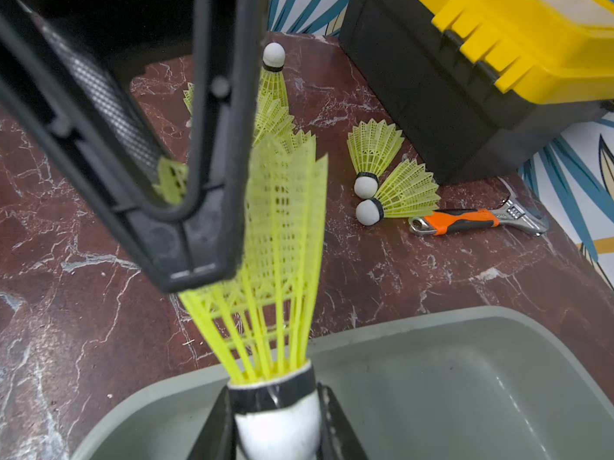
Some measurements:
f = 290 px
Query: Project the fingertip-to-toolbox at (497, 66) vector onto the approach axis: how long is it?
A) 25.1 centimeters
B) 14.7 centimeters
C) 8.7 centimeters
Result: A
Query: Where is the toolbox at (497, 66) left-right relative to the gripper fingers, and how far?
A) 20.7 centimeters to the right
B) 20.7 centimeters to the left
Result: A
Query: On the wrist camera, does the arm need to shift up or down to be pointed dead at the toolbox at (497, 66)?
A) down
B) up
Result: B
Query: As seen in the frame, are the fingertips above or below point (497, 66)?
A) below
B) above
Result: A
